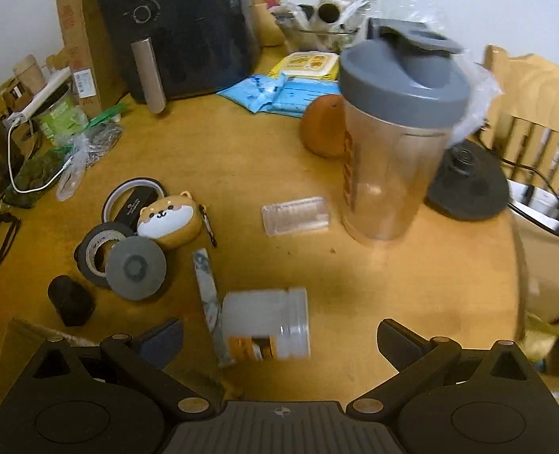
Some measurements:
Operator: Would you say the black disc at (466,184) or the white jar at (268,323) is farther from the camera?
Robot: the black disc
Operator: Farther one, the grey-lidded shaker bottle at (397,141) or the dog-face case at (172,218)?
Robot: the dog-face case
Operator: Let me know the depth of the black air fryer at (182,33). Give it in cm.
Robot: ~38.6 centimetres
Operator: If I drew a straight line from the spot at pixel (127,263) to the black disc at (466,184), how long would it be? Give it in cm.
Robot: ~36.6 centimetres
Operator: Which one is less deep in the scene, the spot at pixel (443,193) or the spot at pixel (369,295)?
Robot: the spot at pixel (369,295)
